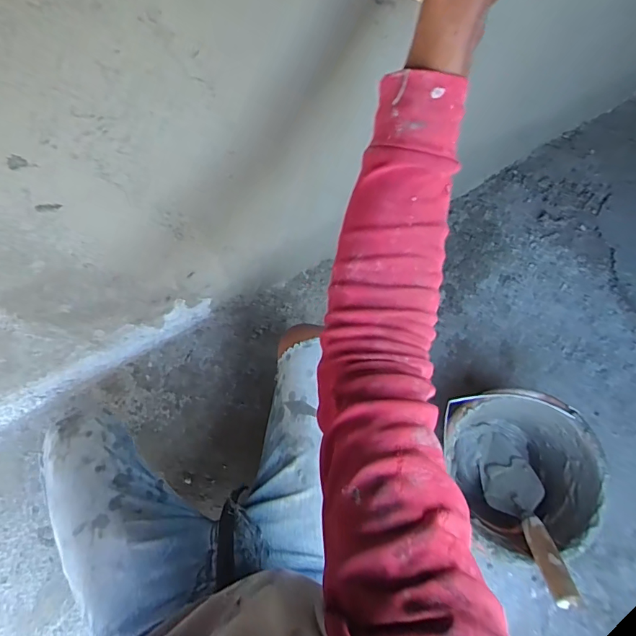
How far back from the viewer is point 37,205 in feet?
1.22

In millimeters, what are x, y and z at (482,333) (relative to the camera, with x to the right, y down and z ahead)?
(321, 30, 890)

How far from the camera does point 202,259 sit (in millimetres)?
614

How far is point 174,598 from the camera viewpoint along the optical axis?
1.814ft

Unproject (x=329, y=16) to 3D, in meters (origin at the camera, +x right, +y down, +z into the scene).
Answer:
(0.009, -0.226, 0.340)

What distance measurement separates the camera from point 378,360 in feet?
1.06

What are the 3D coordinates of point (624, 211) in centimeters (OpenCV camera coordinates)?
(61.5, -21.4, 91.3)

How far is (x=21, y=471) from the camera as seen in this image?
821mm

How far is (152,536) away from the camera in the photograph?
594 millimetres

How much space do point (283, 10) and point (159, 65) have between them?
0.09 metres

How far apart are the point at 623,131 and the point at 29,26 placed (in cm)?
108.7

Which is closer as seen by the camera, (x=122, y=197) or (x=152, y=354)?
(x=122, y=197)

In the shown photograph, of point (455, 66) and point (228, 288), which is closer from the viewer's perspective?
point (455, 66)

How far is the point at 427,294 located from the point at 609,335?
2.467 feet

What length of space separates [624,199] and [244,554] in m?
0.96

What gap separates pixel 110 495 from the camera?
63.5cm

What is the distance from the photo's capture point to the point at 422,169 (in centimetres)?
30.0

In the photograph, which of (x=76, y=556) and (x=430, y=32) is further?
(x=76, y=556)

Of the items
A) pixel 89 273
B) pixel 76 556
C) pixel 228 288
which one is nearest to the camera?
pixel 89 273

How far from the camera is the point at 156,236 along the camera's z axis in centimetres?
50.2

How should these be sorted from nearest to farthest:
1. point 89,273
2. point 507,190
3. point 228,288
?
point 89,273
point 228,288
point 507,190

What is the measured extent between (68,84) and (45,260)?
20.8 centimetres

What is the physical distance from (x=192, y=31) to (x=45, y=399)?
2.388 ft
